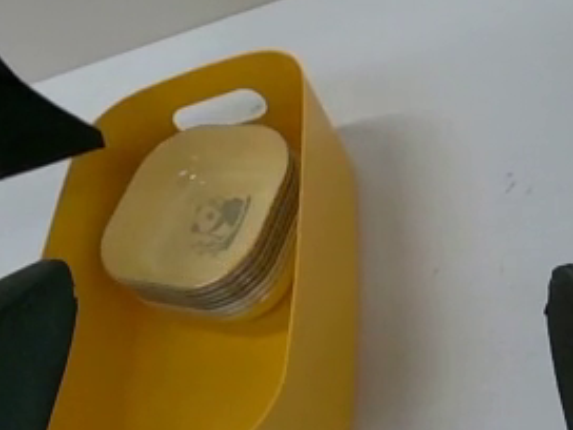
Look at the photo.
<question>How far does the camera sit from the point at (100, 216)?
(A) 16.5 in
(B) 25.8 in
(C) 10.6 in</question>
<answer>B</answer>
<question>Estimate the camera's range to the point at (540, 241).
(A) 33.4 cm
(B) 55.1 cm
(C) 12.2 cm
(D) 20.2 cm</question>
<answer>B</answer>
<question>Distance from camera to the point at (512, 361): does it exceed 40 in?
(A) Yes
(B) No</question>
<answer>B</answer>
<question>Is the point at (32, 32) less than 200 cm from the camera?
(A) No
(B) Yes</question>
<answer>B</answer>
